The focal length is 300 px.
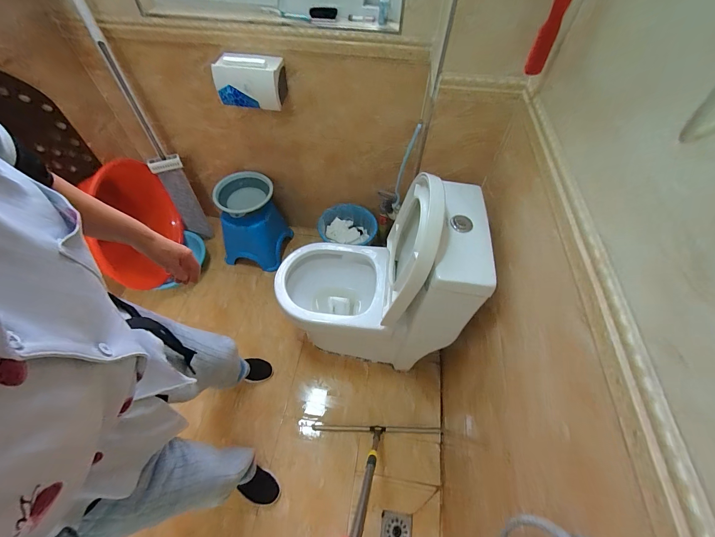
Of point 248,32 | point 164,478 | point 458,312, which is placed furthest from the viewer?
point 248,32

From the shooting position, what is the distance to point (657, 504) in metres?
0.315

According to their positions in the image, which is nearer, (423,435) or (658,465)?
(658,465)

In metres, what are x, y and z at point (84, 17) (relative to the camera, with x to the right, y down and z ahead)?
(-0.886, -0.811, 0.988)

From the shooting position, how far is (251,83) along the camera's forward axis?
1015 mm

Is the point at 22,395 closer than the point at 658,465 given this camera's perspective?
Yes

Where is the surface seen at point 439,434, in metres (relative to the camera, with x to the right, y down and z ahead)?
(0.313, 0.629, 1.159)

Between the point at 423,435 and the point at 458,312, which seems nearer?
the point at 458,312

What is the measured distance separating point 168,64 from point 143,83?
15.0 centimetres

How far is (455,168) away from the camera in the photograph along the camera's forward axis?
103.4cm

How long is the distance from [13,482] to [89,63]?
1.534 metres

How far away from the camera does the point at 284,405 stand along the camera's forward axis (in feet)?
3.988

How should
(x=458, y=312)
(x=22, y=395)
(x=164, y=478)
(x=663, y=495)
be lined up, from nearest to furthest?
1. (x=22, y=395)
2. (x=663, y=495)
3. (x=164, y=478)
4. (x=458, y=312)

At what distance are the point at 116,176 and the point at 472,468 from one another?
1840 millimetres

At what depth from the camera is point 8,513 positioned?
17.9 centimetres

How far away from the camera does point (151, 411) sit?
39.7cm

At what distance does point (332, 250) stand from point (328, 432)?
693mm

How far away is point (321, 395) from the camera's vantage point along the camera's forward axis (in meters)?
1.241

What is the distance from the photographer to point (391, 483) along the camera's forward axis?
1.071 m

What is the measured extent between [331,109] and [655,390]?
1.208 m

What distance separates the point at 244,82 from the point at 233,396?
1.141m

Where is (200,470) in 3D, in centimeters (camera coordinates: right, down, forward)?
(-31.7, 40.6, 61.5)

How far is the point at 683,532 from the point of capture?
0.290m
